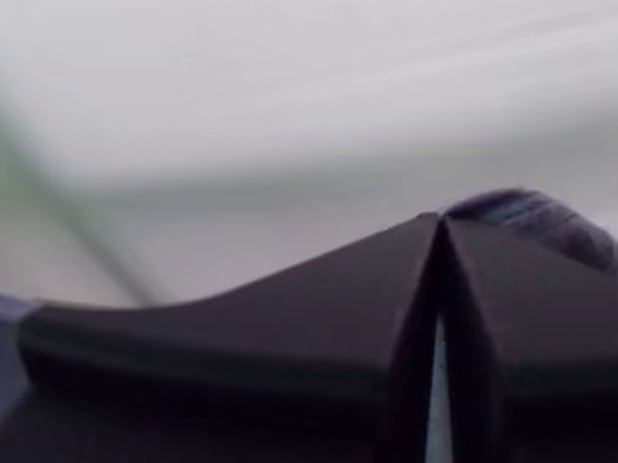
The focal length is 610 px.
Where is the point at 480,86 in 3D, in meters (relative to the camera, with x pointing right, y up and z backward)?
(0.146, 0.123, -0.490)

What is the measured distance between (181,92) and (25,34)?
19.9 cm

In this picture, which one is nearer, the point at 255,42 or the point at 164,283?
the point at 255,42

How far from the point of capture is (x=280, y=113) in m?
0.57

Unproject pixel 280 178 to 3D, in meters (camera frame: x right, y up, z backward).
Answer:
(-0.030, 0.056, -0.639)

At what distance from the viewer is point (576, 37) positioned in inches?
16.89

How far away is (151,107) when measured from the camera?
61.3 cm

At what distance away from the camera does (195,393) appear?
44 mm

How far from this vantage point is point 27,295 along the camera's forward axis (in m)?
1.06

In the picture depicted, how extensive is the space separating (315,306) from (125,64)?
575mm

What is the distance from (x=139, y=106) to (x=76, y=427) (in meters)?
0.61

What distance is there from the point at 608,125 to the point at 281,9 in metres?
0.31

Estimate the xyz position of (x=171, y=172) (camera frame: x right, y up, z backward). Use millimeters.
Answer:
(-159, 61, -683)

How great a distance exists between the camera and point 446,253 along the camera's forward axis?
86mm

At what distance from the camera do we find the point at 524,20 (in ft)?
1.42

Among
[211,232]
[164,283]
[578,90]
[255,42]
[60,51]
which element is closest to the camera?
[578,90]

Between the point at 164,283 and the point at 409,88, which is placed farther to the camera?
the point at 164,283

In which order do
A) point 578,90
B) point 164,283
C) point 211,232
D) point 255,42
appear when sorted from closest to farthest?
point 578,90
point 255,42
point 211,232
point 164,283

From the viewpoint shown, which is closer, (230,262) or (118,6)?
(118,6)

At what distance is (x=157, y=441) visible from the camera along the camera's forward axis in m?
0.04

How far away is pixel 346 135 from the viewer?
570 mm

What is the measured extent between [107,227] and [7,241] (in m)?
0.27

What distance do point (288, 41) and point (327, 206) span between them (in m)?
0.20
